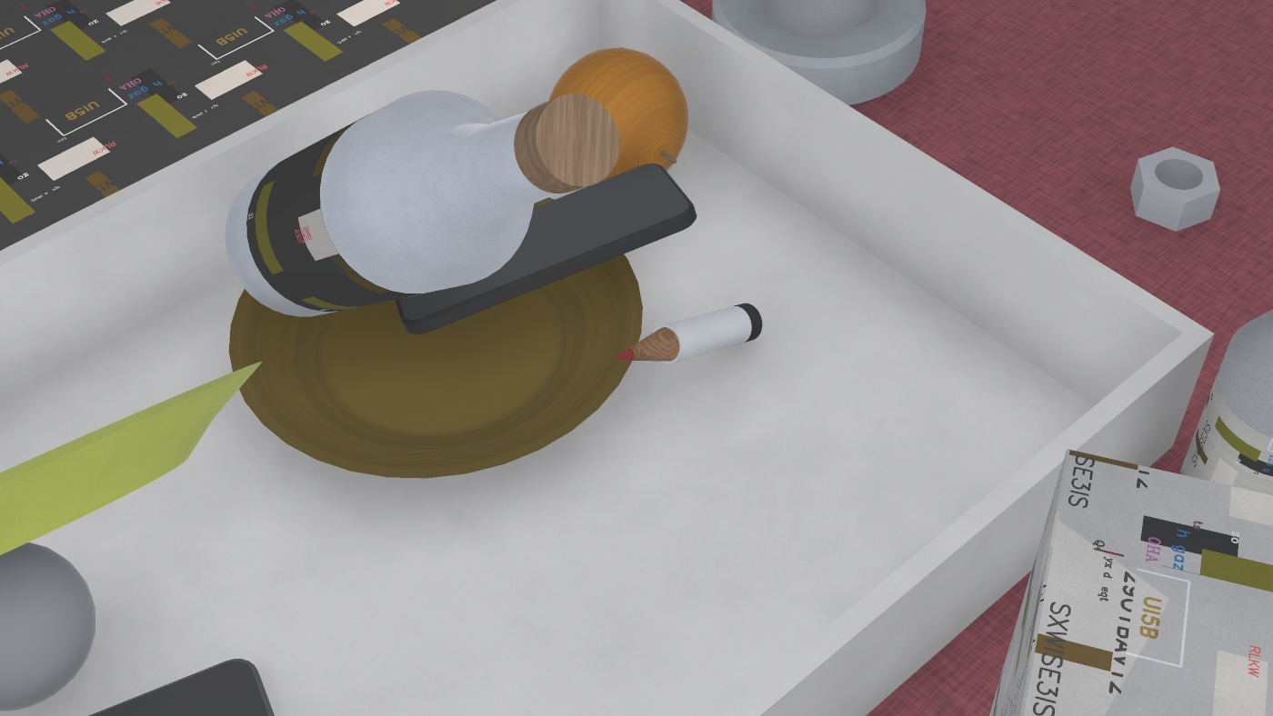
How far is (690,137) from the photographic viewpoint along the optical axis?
2.821ft

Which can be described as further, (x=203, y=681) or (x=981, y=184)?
(x=981, y=184)

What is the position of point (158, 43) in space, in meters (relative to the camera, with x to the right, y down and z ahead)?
(-0.608, -0.401, 1.972)

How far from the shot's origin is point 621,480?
69.8cm

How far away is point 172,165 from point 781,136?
0.998 feet

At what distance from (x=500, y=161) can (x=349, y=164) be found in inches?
3.56

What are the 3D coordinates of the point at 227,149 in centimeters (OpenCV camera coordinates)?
(-19.8, -10.1, 74.9)

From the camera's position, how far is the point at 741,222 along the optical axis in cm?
81.2

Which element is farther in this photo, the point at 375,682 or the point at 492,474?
the point at 492,474

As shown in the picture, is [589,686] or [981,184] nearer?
[589,686]

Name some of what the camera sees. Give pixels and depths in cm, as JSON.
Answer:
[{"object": "phone", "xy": [566, 243], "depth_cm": 73.6}, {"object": "bottle", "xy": [410, 199], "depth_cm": 56.0}]

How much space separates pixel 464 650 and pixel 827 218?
0.308 metres

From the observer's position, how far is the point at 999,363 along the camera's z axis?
2.430ft

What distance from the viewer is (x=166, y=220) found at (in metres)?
0.747

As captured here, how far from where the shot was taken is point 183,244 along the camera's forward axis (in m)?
0.762

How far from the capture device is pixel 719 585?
0.658 metres

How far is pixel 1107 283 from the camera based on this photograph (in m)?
0.675

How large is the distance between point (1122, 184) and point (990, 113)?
8.7cm
